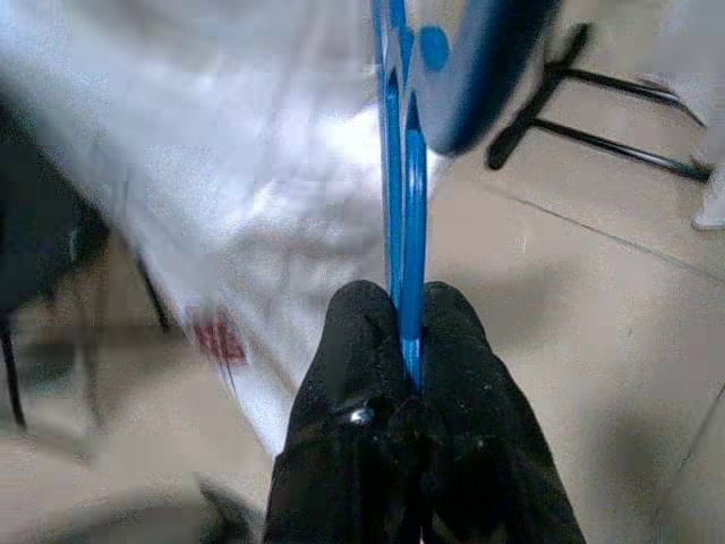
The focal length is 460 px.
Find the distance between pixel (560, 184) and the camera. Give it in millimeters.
850 mm
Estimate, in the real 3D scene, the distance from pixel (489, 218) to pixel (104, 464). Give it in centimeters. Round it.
90 cm
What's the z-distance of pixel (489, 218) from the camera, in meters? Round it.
0.86 m
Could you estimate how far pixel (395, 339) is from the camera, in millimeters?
73 mm
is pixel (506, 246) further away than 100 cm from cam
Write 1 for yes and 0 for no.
0
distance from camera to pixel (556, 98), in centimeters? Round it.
92 cm
